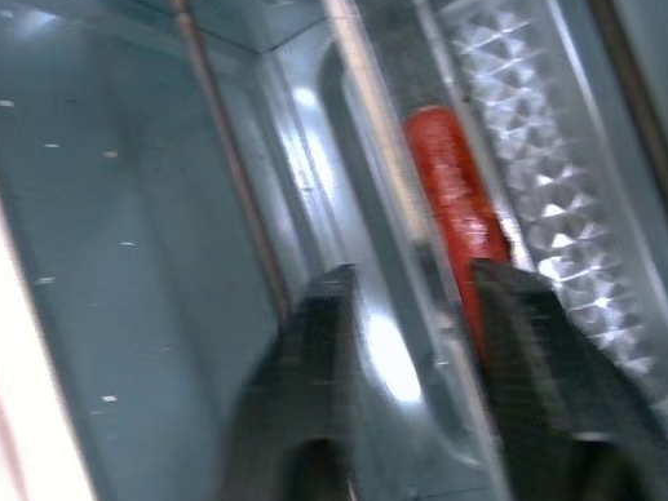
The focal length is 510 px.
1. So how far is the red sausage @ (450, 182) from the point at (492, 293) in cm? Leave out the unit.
3.3
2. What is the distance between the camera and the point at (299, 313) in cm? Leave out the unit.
7.9
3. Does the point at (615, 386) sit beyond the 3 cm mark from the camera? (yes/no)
yes
